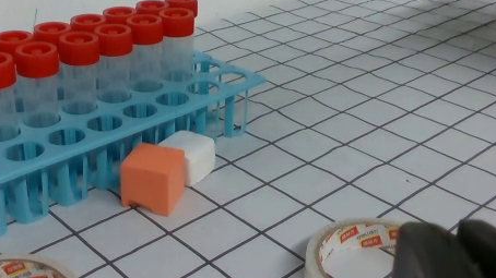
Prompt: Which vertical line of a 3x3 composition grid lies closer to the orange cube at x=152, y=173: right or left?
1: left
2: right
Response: 1

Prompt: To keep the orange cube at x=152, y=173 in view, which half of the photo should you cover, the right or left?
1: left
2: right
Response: 2

